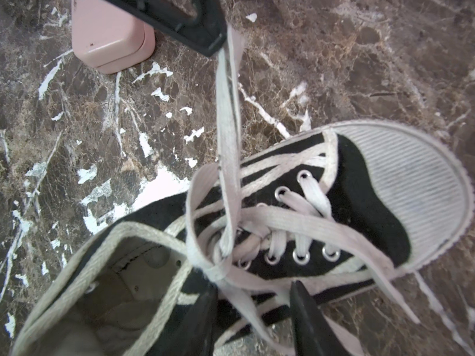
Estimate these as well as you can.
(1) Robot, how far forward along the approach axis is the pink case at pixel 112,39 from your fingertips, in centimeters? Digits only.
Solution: 15.2
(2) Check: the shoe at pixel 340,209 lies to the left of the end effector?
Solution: no
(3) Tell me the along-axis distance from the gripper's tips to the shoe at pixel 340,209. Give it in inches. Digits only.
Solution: 1.1
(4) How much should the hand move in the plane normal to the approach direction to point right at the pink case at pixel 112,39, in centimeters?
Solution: left by 12.4, up by 11.2
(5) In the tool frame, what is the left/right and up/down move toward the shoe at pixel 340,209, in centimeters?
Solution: right by 4.8, up by 2.5
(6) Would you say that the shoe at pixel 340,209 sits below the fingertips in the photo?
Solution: no
